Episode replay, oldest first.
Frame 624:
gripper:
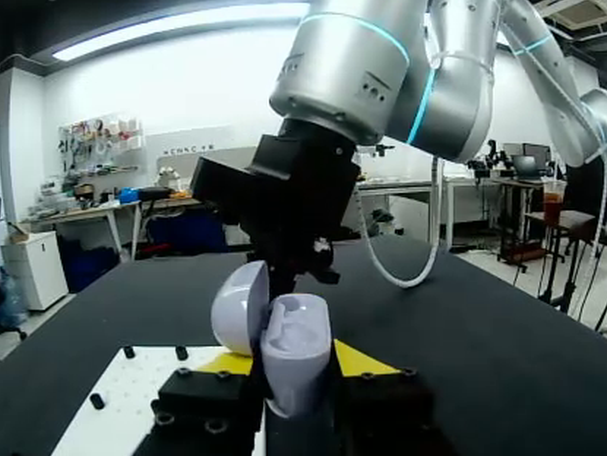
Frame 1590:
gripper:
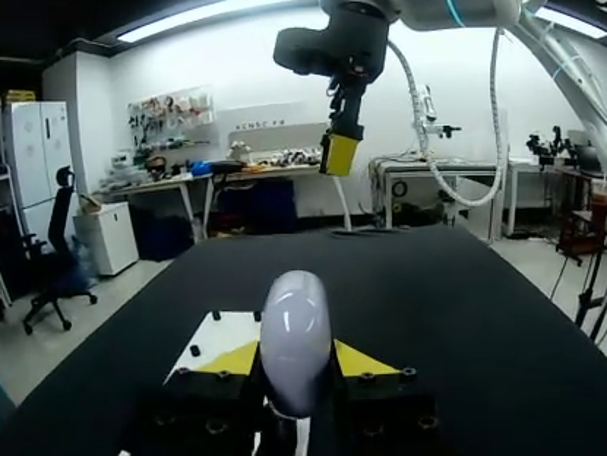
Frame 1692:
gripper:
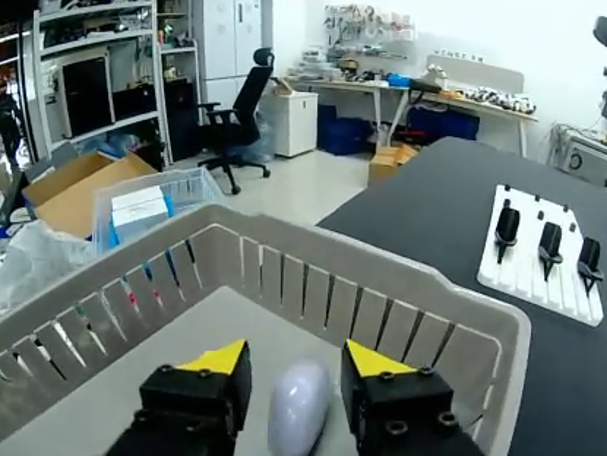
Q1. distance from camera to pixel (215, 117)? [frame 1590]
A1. approximately 309 cm

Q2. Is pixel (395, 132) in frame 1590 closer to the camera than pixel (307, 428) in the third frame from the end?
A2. no

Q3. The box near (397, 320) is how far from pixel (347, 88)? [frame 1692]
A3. approximately 302 cm

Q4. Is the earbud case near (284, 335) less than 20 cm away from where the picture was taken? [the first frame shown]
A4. yes

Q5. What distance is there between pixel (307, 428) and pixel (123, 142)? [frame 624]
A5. approximately 336 cm

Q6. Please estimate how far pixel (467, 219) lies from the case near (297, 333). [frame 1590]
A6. approximately 340 cm

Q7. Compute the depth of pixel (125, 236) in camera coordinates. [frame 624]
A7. approximately 276 cm

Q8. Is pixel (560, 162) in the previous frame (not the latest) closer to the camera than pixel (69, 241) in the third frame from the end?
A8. yes

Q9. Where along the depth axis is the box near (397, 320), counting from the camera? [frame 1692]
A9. approximately 18 cm

